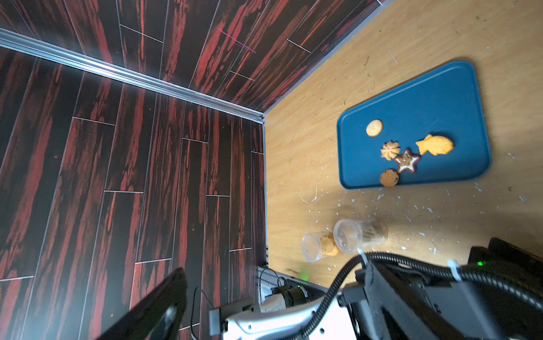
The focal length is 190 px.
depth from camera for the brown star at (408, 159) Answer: Approx. 41 centimeters
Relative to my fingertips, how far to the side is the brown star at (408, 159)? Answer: Right: 29 centimeters
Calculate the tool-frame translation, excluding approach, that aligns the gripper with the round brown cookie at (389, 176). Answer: Right: 26 centimeters / down: 13 centimeters
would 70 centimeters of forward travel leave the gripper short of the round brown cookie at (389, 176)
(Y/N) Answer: N
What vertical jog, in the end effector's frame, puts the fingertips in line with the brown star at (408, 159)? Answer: Down: 8 centimeters
